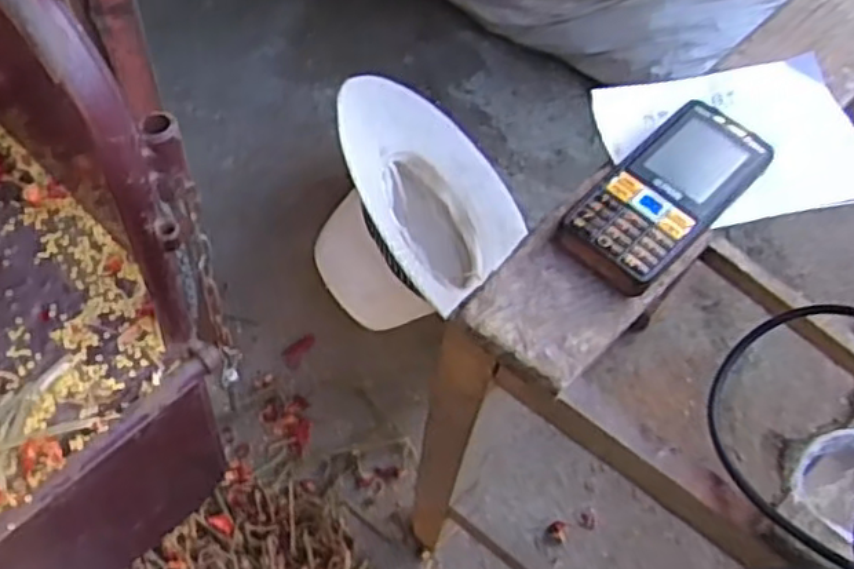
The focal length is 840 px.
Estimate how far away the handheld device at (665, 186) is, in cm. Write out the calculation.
Edge pixels: (588, 269), (740, 124)
Physical span ~ 11.5 cm
Span in the image = sqrt((740 - 588)**2 + (269 - 124)**2) = 210 px
Depth = focal length * physical span / span in the image = 840 * 11.5 / 210 = 46.0 cm
